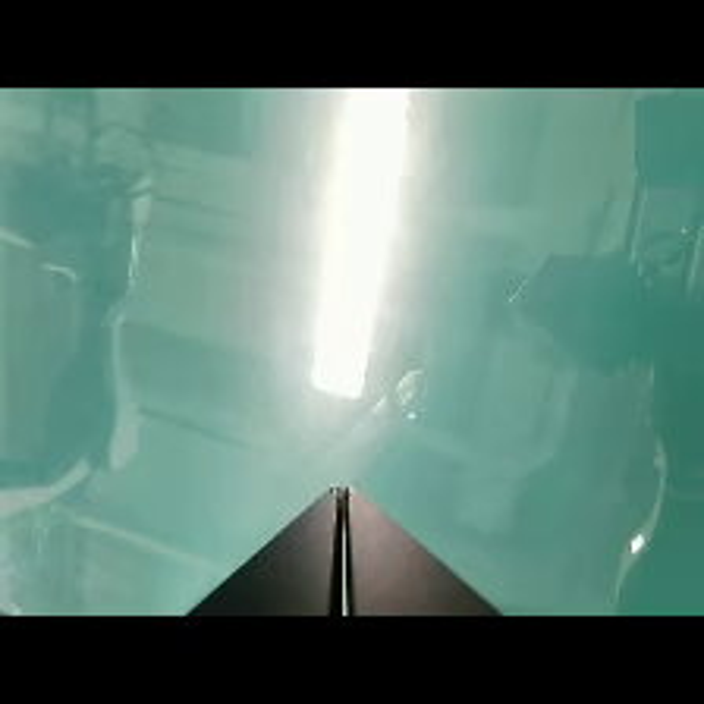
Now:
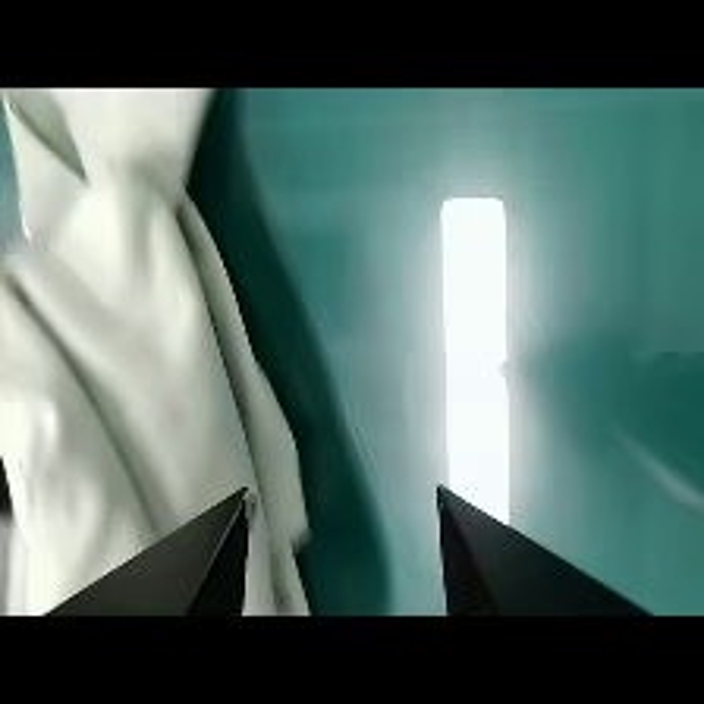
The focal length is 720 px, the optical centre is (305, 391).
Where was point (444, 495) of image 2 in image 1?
on the gripper
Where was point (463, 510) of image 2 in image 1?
on the gripper
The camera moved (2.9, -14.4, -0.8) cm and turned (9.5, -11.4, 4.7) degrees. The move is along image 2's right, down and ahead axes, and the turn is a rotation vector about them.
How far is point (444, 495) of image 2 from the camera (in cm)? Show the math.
Match in image 1: it moves with the camera, so can't triangulate
Depth by eye ≈ 18.8 cm
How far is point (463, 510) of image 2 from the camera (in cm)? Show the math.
Match in image 1: it moves with the camera, so can't triangulate
Depth by eye ≈ 17.5 cm
